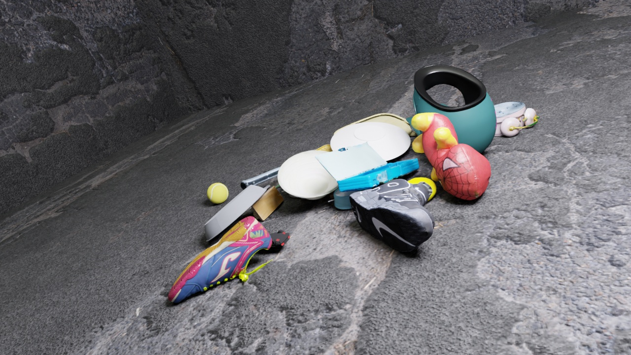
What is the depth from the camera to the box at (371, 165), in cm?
110.3
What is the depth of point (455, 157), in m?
0.91
